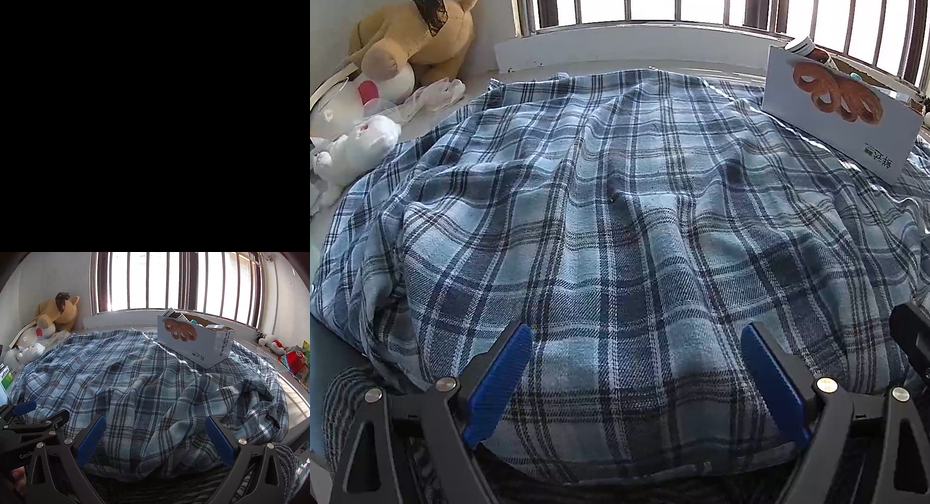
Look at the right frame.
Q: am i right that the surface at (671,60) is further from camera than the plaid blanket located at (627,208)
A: Yes.
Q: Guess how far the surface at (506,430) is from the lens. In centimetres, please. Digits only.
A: 11.0
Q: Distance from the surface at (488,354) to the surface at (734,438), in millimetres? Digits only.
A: 106
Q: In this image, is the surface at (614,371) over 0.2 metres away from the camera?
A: No.
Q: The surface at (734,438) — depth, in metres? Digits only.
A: 0.101
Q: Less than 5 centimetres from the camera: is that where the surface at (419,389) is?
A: No.
